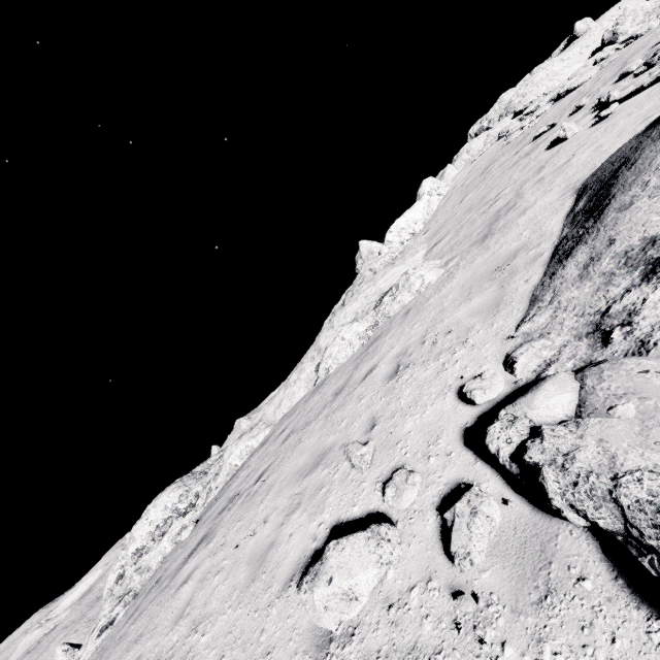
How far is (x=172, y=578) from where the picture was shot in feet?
25.3

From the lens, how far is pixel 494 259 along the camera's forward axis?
24.6 feet

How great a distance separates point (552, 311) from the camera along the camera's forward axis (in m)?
4.54

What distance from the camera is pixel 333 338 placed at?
11.8 m

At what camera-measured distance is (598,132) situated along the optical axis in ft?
31.6

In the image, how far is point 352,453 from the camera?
510 cm

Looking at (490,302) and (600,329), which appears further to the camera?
(490,302)

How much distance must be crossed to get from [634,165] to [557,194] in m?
3.01

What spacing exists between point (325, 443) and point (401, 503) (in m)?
2.98

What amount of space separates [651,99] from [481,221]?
486cm

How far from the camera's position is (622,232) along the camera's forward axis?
4.22 meters

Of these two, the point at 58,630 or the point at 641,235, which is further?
the point at 58,630

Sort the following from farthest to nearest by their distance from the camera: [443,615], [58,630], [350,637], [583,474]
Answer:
1. [58,630]
2. [350,637]
3. [443,615]
4. [583,474]

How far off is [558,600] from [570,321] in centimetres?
304

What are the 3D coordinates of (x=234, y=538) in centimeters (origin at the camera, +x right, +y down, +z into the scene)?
(-188, 413, 652)

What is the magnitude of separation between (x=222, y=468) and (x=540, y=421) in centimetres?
1256

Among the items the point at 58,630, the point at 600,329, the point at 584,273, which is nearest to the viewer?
the point at 600,329

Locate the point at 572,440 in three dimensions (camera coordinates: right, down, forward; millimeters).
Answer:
(1952, 891, 2652)

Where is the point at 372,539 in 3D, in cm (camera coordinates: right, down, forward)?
(44, 217, 341)

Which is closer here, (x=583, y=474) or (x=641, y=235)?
(x=583, y=474)

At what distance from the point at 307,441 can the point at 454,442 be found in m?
4.02

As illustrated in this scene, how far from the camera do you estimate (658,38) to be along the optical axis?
14.4 metres

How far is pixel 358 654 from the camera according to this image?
2.99 meters
